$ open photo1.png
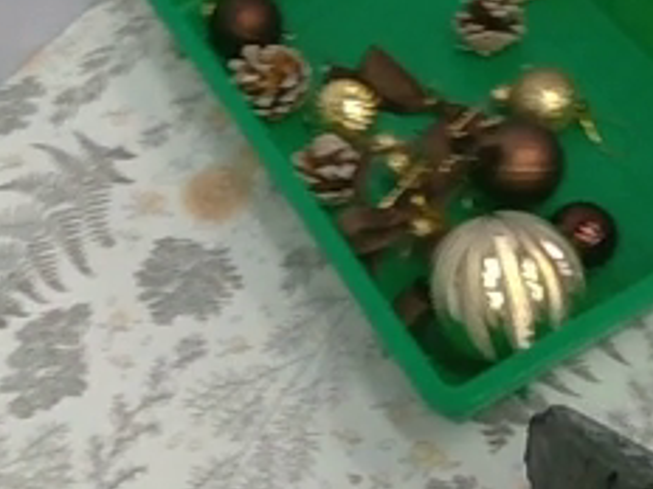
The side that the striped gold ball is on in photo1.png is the right.
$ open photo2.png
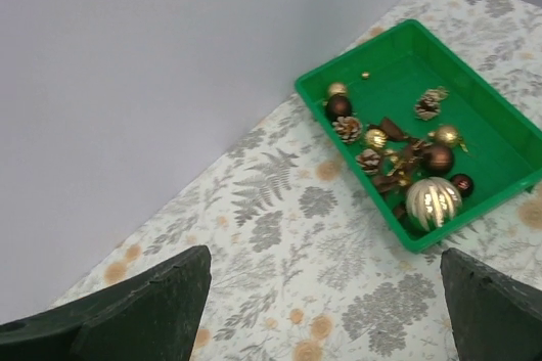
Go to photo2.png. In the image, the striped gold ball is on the right.
